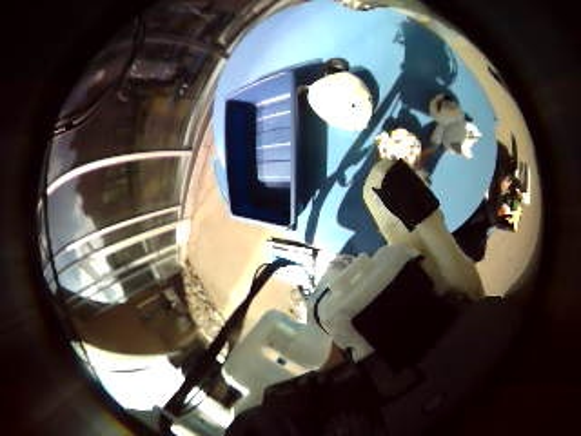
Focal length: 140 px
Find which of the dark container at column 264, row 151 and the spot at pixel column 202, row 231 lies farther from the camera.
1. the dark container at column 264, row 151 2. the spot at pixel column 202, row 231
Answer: 2
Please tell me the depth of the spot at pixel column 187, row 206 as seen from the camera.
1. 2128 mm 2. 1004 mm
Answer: 1
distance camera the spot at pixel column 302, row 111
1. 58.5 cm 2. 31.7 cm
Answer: 2
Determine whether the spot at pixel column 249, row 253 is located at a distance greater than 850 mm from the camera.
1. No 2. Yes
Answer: 2
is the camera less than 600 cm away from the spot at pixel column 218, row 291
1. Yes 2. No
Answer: 1
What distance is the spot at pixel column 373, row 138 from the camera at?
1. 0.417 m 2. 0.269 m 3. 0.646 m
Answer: 2
